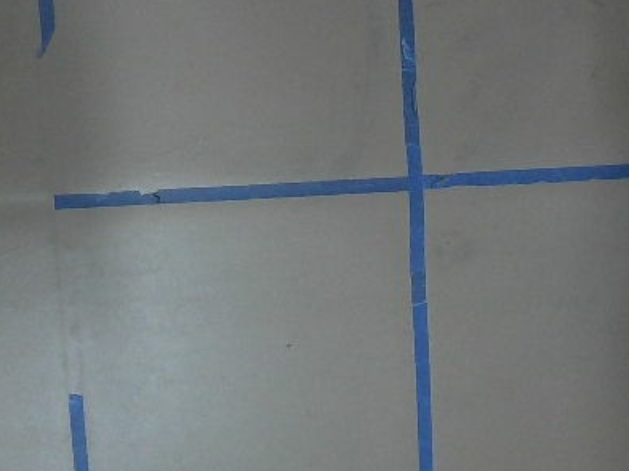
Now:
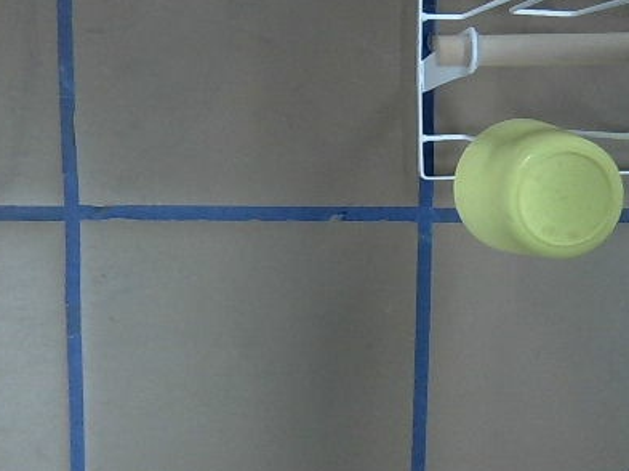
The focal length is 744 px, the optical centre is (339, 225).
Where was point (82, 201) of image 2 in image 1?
[425, 170]
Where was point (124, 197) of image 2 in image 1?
[465, 165]
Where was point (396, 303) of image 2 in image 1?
out of view
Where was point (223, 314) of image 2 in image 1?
[564, 274]
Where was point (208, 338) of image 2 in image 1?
[550, 298]
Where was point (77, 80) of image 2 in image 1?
[420, 55]
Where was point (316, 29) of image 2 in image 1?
out of view
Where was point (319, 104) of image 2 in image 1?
out of view
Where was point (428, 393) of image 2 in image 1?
out of view
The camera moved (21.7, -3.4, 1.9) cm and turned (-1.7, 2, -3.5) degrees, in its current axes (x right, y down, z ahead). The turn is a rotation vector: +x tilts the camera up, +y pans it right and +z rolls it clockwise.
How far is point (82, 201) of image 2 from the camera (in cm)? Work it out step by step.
Same point in image 1: (425, 170)
Lens distortion: small
Without the rotation = (425, 170) rotated by (1.7, -2, 3.5) degrees = (403, 153)
Parallax in x = 403 - 82 = 321 px
Pixels from centre = 403 - 339 = 64 px
Depth = (focal length * move right - pixels from centre * move ahead) / parallax = (744 * 21.7 - 64 * 1.9) / 321 = (16144.8 - 121.6) / 321 = 16023.2 / 321 = 49.9 cm
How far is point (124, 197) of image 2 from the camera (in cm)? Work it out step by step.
Same point in image 1: (465, 165)
Lens distortion: small
Without the rotation = (465, 165) rotated by (1.7, -2, 3.5) degrees = (443, 150)
Parallax in x = 443 - 124 = 319 px
Pixels from centre = 443 - 339 = 104 px
Depth = (focal length * move right - pixels from centre * move ahead) / parallax = (744 * 21.7 - 104 * 1.9) / 319 = (16144.8 - 197.6) / 319 = 15947.2 / 319 = 50.0 cm
